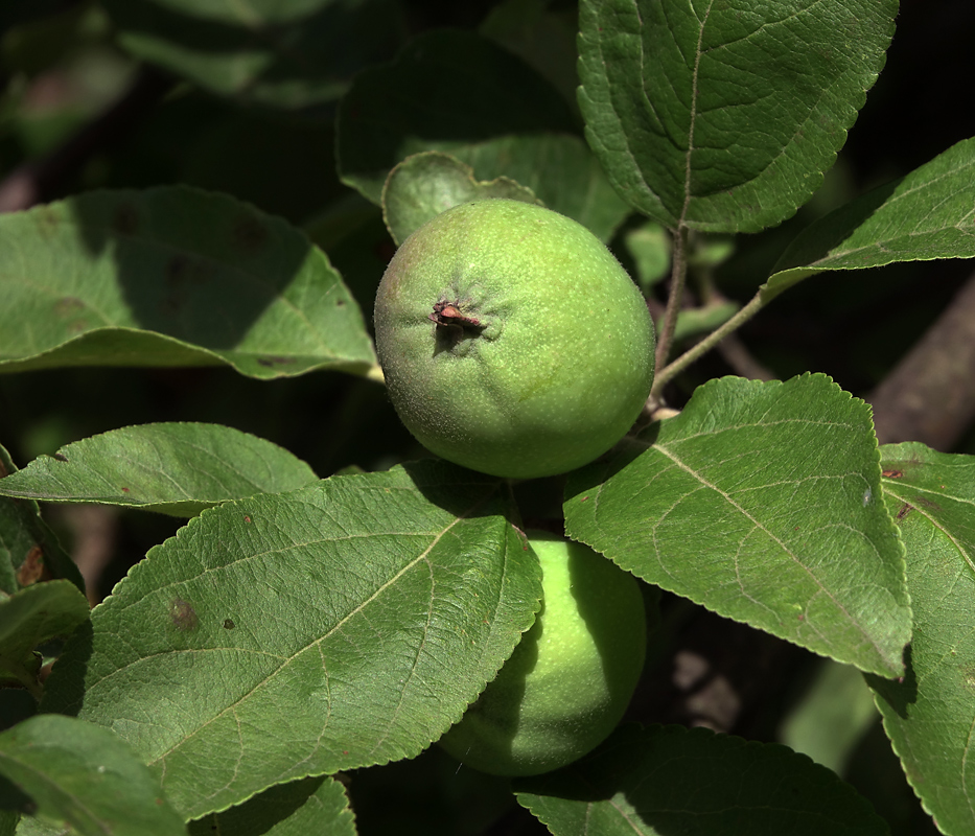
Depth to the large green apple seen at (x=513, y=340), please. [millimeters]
Looks like 218 mm.

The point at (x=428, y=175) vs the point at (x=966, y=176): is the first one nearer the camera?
no

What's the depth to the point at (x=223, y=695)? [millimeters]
225 mm from the camera.

